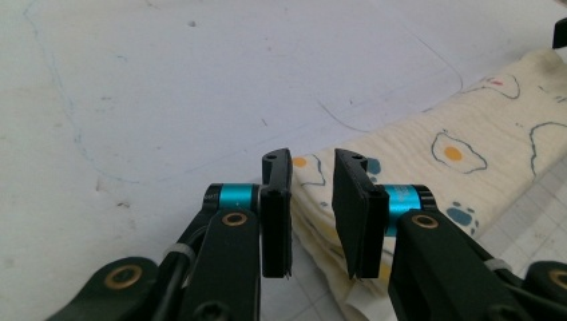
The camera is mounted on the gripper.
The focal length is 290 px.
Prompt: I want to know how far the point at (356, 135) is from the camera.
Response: The depth is 0.181 m.

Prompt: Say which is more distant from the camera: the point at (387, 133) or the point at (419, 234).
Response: The point at (387, 133), I'd say.

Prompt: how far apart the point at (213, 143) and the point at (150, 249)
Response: Close to 0.060 m.

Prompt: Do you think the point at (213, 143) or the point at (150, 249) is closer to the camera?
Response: The point at (150, 249) is closer.

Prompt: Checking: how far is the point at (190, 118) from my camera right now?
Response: It's 0.161 m away.

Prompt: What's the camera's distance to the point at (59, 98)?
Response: It's about 0.150 m away.

